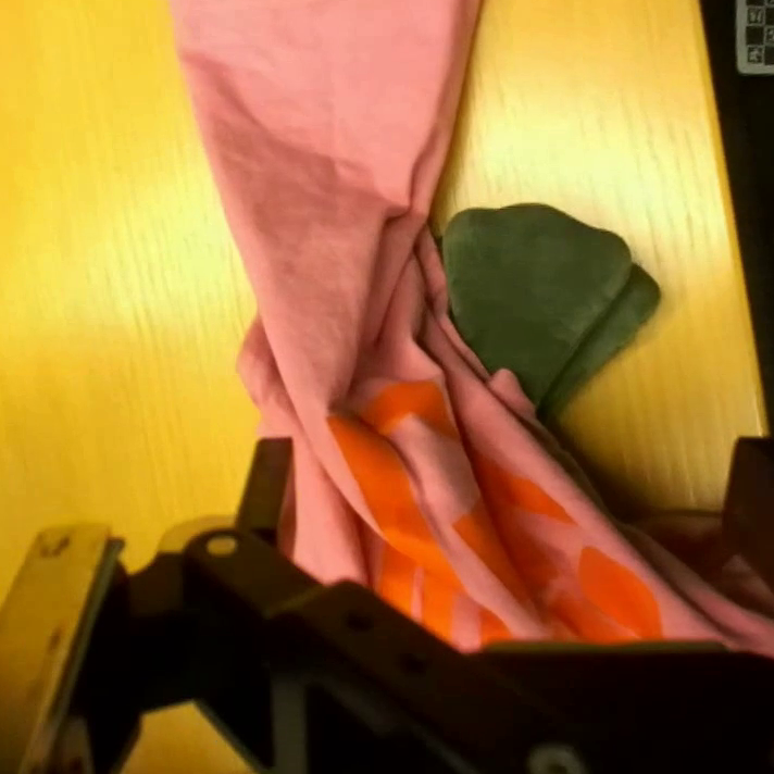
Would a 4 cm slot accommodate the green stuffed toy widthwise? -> No.
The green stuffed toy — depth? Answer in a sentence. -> I'd say 29.1 cm.
